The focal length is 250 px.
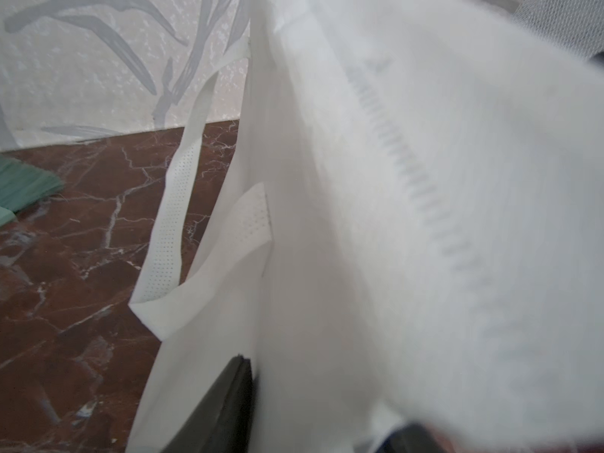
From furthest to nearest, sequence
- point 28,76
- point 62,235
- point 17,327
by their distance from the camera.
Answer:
point 28,76, point 62,235, point 17,327

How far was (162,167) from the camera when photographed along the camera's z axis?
395 millimetres

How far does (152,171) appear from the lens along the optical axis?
0.386m

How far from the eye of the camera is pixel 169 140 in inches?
17.35

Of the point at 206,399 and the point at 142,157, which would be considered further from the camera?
the point at 142,157

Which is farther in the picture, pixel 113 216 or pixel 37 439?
pixel 113 216

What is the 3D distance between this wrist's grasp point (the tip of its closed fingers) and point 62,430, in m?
0.230

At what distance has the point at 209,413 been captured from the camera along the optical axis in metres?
0.068

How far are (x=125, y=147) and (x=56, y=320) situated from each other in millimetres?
266

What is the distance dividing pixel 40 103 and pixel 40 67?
0.158 ft

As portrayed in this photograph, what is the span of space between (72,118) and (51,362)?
1.170ft

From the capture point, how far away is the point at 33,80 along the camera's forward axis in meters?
0.351

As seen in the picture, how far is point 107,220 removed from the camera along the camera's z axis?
31.8 centimetres

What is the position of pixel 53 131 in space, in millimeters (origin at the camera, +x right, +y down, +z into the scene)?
(-388, -139, 396)

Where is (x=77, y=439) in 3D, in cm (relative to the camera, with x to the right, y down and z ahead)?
(-17.0, 15.1, 19.4)

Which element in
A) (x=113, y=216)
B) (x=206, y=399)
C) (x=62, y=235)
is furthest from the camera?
(x=113, y=216)

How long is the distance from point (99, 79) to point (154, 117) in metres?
0.091

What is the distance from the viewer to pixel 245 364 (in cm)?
8.8

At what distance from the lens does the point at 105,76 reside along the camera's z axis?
1.296 ft

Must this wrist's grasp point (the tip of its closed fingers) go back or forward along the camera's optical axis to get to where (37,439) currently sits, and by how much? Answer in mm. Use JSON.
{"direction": "forward", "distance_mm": 94}

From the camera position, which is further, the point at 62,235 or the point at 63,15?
the point at 63,15

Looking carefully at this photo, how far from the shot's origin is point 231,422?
0.072m

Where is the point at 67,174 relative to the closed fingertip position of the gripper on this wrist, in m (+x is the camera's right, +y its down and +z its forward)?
(-0.322, -0.117, 0.253)

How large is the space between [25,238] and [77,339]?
139 millimetres

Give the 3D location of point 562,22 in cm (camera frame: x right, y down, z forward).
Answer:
(46.2, -34.0, 44.3)

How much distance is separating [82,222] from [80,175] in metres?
0.087

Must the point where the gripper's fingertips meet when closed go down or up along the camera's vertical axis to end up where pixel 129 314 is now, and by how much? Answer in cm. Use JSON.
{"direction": "down", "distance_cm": 3.3}
